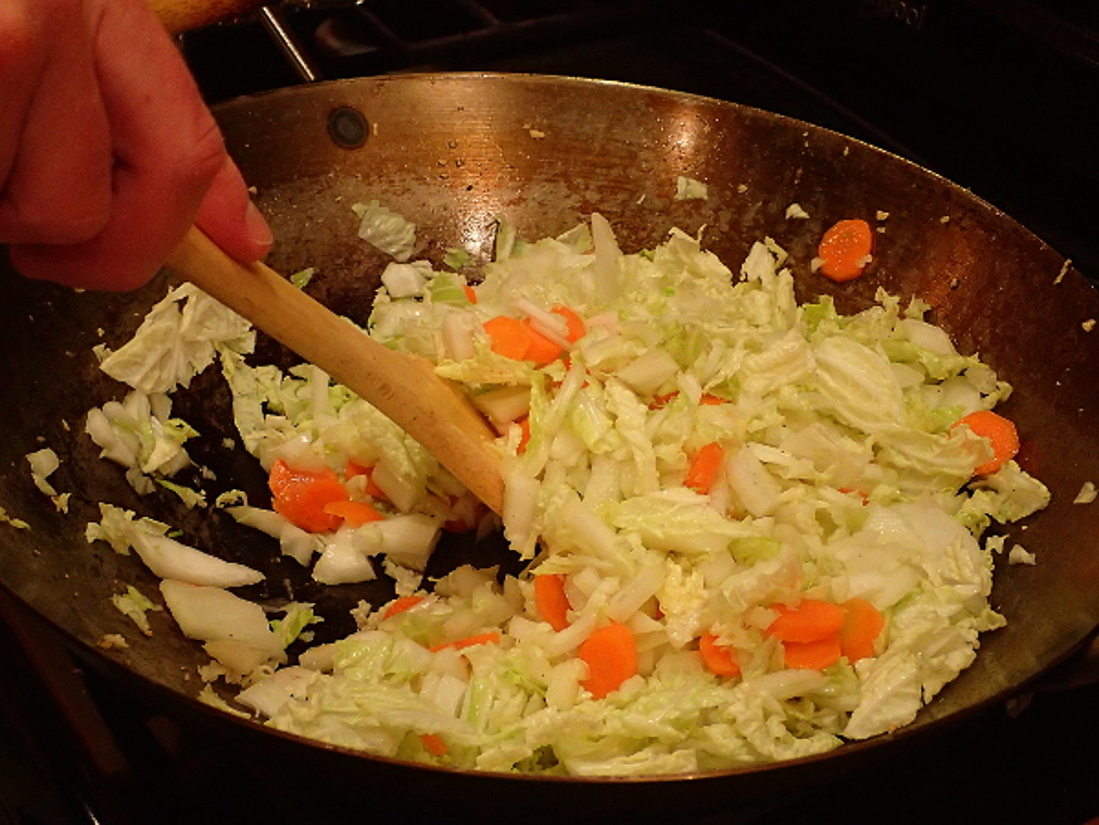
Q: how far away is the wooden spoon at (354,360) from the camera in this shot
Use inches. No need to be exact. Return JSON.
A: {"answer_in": 15}
